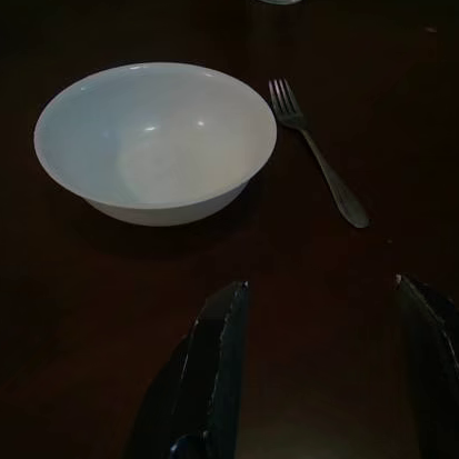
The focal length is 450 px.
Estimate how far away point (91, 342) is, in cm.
24.1
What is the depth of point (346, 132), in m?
0.378
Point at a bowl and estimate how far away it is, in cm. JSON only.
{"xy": [155, 141], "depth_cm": 33.0}
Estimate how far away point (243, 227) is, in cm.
30.2
